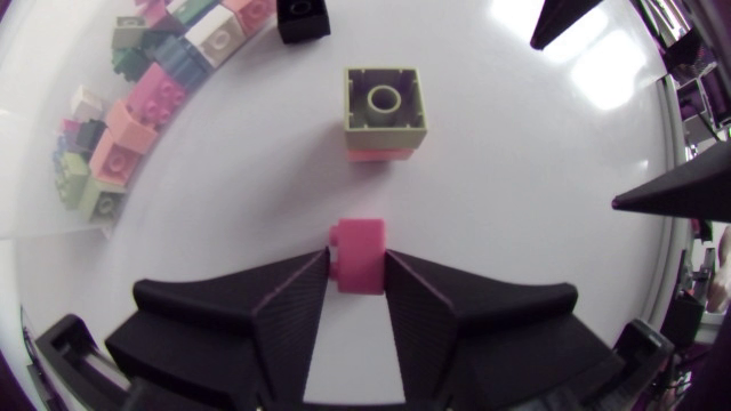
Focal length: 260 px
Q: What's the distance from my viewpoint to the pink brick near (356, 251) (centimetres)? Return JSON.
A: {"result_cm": 10.4}
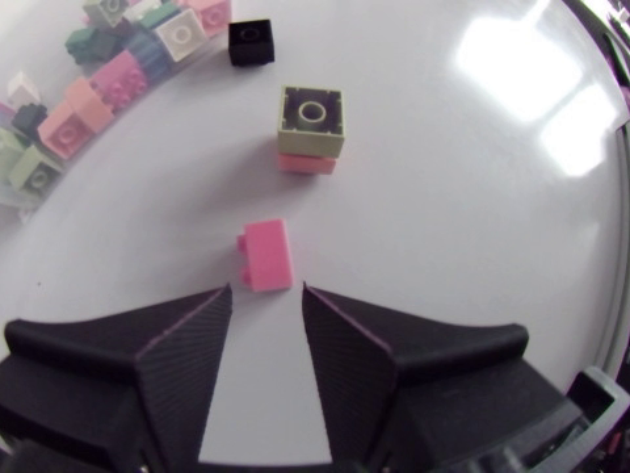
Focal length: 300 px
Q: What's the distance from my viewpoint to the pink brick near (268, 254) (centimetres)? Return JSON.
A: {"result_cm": 13.4}
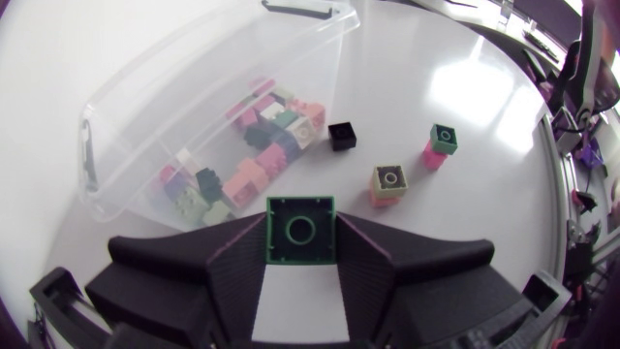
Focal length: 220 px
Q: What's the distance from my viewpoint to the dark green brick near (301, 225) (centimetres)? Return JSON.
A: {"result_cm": 9.6}
